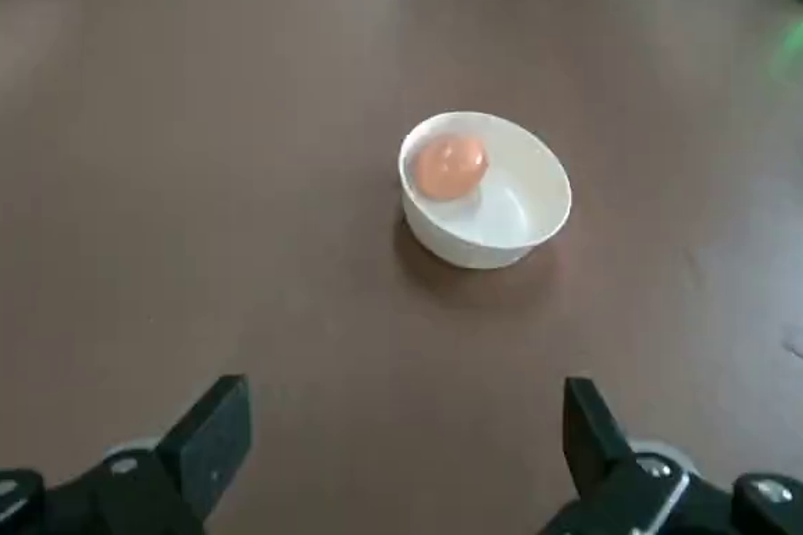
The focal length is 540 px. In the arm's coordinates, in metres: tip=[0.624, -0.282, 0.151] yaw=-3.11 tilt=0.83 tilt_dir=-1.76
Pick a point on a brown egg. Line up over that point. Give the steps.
Brown egg: at (453, 163)
Going straight down, the gripper lands at: (359, 491)
Error right in the image ≈ 0.041 m
Error up in the image ≈ 0.202 m
Image right, in the arm's axes = (cos(yaw), sin(yaw)) = (cos(-3.11), sin(-3.11)) = (-1.000, -0.032)
Image up, in the arm's axes = (-sin(yaw), cos(yaw)) = (0.032, -1.000)
Move = error right × image right + error up × image up = 0.041 × (-1.000, -0.032) + 0.202 × (0.032, -1.000) = (-0.035, -0.203) m
Target = tip + move = (0.624, -0.282) + (-0.035, -0.203) = (0.589, -0.485) m
Distance to move = √((-0.035)² + (-0.203)²) = 0.206 m
Lined up before the move (within 0.02 m)? 0.206 ≥ 0.02, so no
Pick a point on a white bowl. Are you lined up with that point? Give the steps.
White bowl: at (517, 207)
Going straight down, the gripper lands at: (359, 491)
Error right in the image ≈ 0.096 m
Error up in the image ≈ 0.193 m
Image right, in the arm's axes = (cos(yaw), sin(yaw)) = (cos(-3.11), sin(-3.11)) = (-1.000, -0.032)
Image up, in the arm's axes = (-sin(yaw), cos(yaw)) = (0.032, -1.000)
Move = error right × image right + error up × image up = 0.096 × (-1.000, -0.032) + 0.193 × (0.032, -1.000) = (-0.090, -0.196) m
Target = tip + move = (0.624, -0.282) + (-0.090, -0.196) = (0.534, -0.478) m
Distance to move = √((-0.090)² + (-0.196)²) = 0.216 m
Lined up (within 0.02 m)? 0.216 ≥ 0.02, so no
